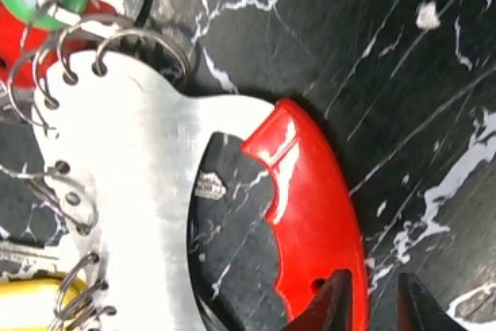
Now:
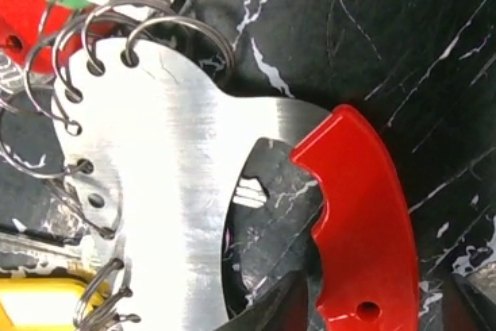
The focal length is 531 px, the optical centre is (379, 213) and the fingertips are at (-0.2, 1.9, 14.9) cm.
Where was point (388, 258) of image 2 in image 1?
[335, 238]
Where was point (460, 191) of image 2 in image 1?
[392, 171]
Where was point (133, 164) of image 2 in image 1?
[105, 163]
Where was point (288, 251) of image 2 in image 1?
[247, 239]
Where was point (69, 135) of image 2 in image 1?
[48, 140]
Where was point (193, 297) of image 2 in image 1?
[164, 286]
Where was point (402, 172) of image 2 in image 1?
[340, 158]
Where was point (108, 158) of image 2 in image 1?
[83, 160]
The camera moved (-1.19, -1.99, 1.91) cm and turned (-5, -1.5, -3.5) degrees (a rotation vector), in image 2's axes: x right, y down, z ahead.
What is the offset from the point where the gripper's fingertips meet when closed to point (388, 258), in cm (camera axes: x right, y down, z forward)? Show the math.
In image 1: (335, 238)
Lens distortion: small
With the camera's turn undone = (335, 238) rotated by (5, 1.5, 3.5) degrees = (349, 189)
Parallax in y = 189 - 258 = -69 px
Pixels from centre = 189 - 213 = -24 px
Depth = (focal length * move down - pixels from centre * move ahead) / parallax = (531 * (-1.99) - (-24) * 1.91) / (-69) = (-1056.69 - (-45.84)) / (-69) = -1010.85 / (-69) = 14.7 cm
Right of the camera = (x - centre x) * depth / focal length = (388 - 379) * 14.7 / 531 = 0.2 cm
Down from the camera = (y - centre y) * depth / focal length = (258 - 213) * 14.7 / 531 = 1.2 cm
From the fingertips = (right, down, depth) - fingertips = (0.2, 1.2, 14.7) - (-0.2, 1.9, 14.9) = (0.4, -0.7, -0.2) cm
Between the fingers? yes
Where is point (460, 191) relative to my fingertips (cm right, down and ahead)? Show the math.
In image 1: (392, 171)
Lens distortion: small
With the camera's turn undone = (392, 171) rotated by (5, 1.5, 3.5) degrees = (410, 125)
Parallax in y = 125 - 191 = -66 px
Pixels from centre = 125 - 213 = -88 px
Depth = (focal length * move down - pixels from centre * move ahead) / parallax = (531 * (-1.99) - (-88) * 1.91) / (-66) = (-1056.69 - (-168.08)) / (-66) = -888.61 / (-66) = 13.5 cm
Right of the camera = (x - centre x) * depth / focal length = (460 - 379) * 13.5 / 531 = 2.1 cm
Down from the camera = (y - centre y) * depth / focal length = (191 - 213) * 13.5 / 531 = -0.6 cm
From the fingertips = (right, down, depth) - fingertips = (2.1, -0.6, 13.5) - (-0.2, 1.9, 14.9) = (2.3, -2.5, -1.4) cm
Between the fingers? no
